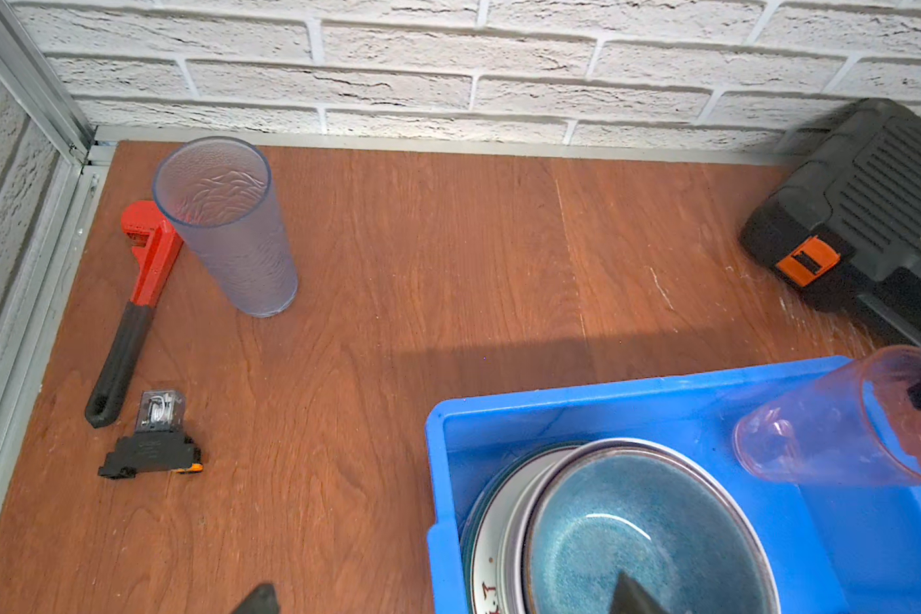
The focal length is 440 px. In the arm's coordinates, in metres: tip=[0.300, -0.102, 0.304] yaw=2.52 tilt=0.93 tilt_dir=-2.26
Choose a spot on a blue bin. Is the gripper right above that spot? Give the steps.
Blue bin: at (646, 386)
Going straight down, the gripper lands at: (408, 591)
Error right in the picture ≈ 0.174 m
Error up in the picture ≈ 0.131 m
Picture right, in the arm's axes = (cos(yaw), sin(yaw)) = (cos(2.52), sin(2.52)) = (-0.813, 0.582)
Picture up, in the arm's axes = (-sin(yaw), cos(yaw)) = (-0.582, -0.813)
Move = error right * picture right + error up * picture up = 0.174 * (-0.813, 0.582) + 0.131 * (-0.582, -0.813) = (-0.218, -0.005) m
New position = tip + move = (0.300, -0.102) + (-0.218, -0.005) = (0.082, -0.107) m
Length of the move = sqrt((-0.218)^2 + (-0.005)^2) = 0.218 m
Lined up (within 0.02 m)? 0.218 >= 0.02, so no
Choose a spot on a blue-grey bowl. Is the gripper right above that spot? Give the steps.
Blue-grey bowl: at (646, 566)
Going straight down, the gripper lands at: (408, 591)
Error right in the picture ≈ 0.159 m
Error up in the picture ≈ 0.014 m
Picture right, in the arm's axes = (cos(yaw), sin(yaw)) = (cos(2.52), sin(2.52)) = (-0.813, 0.582)
Picture up, in the arm's axes = (-sin(yaw), cos(yaw)) = (-0.582, -0.813)
Move = error right * picture right + error up * picture up = 0.159 * (-0.813, 0.582) + 0.014 * (-0.582, -0.813) = (-0.137, 0.081) m
New position = tip + move = (0.300, -0.102) + (-0.137, 0.081) = (0.163, -0.021) m
Length of the move = sqrt((-0.137)^2 + 0.081^2) = 0.159 m
Lined up (within 0.02 m)? 0.159 >= 0.02, so no
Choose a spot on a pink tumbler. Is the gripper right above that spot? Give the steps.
Pink tumbler: at (837, 436)
Going straight down, the gripper lands at: (408, 591)
Error right in the picture ≈ 0.288 m
Error up in the picture ≈ 0.089 m
Picture right, in the arm's axes = (cos(yaw), sin(yaw)) = (cos(2.52), sin(2.52)) = (-0.813, 0.582)
Picture up, in the arm's axes = (-sin(yaw), cos(yaw)) = (-0.582, -0.813)
Move = error right * picture right + error up * picture up = 0.288 * (-0.813, 0.582) + 0.089 * (-0.582, -0.813) = (-0.286, 0.095) m
New position = tip + move = (0.300, -0.102) + (-0.286, 0.095) = (0.014, -0.007) m
Length of the move = sqrt((-0.286)^2 + 0.095^2) = 0.301 m
Lined up (within 0.02 m)? 0.301 >= 0.02, so no
